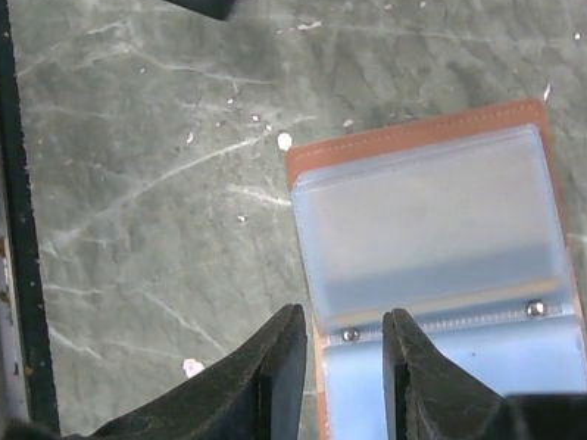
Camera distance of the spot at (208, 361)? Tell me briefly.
From the lens, the spot at (208, 361) is about 0.254 meters away.
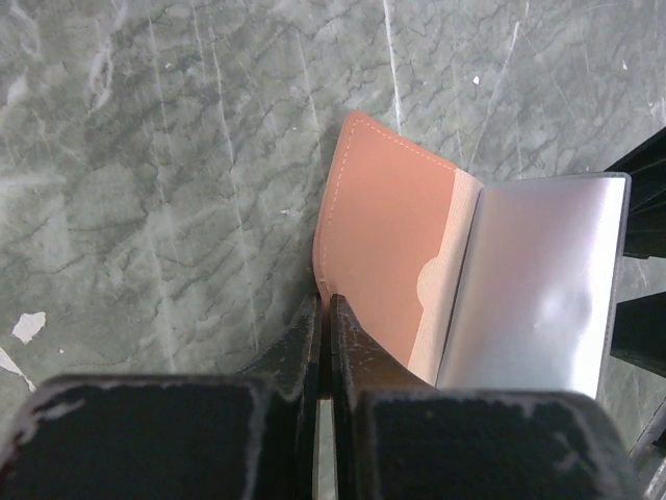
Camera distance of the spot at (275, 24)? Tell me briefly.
From the lens, the spot at (275, 24) is about 0.147 meters away.
